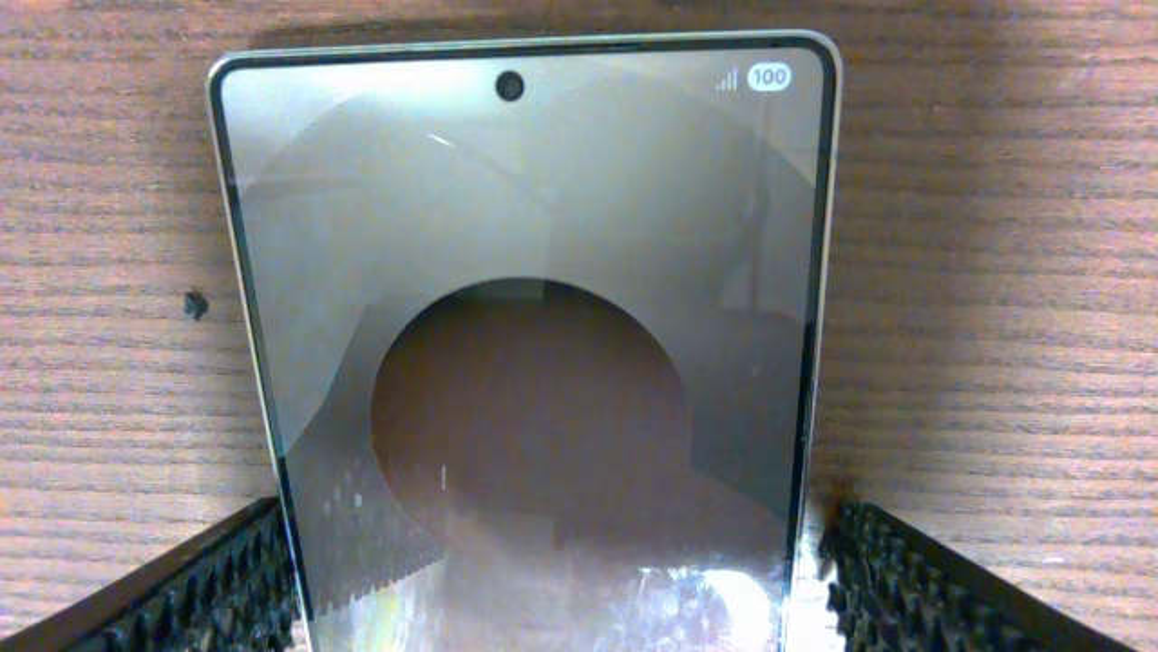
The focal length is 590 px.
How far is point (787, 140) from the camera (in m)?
0.07
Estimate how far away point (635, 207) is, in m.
0.07
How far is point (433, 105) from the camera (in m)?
0.07
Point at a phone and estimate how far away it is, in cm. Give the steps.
Pixel: (529, 209)
Edge pixels: (252, 340), (818, 340)
Apparent size = 818 - 252 = 566 px
True size ≈ 7.9 cm
Distance from the camera = focal length * true size / apparent size = 590 * 7.9 / 566 = 8.2 cm
